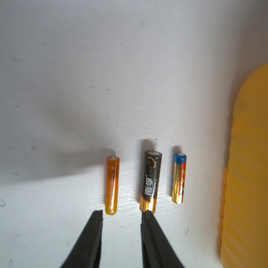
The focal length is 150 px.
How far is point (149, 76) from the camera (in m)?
0.117
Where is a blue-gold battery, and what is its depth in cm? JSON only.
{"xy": [179, 178], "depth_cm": 13.1}
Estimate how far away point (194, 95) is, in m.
0.129
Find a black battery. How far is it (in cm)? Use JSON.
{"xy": [151, 180], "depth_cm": 12.0}
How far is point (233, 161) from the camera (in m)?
0.142
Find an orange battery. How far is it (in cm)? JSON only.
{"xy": [112, 185], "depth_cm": 11.8}
